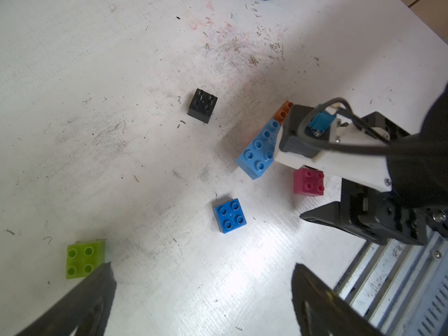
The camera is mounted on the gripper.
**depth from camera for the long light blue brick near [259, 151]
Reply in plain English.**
The estimated depth of the long light blue brick near [259, 151] from the camera is 208mm.

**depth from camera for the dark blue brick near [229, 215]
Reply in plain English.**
The estimated depth of the dark blue brick near [229, 215] from the camera is 227mm.

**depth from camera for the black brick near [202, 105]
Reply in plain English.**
The estimated depth of the black brick near [202, 105] from the camera is 254mm.

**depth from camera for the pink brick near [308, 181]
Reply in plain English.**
The estimated depth of the pink brick near [308, 181] from the camera is 249mm.

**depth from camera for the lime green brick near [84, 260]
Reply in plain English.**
The estimated depth of the lime green brick near [84, 260] from the camera is 196mm.

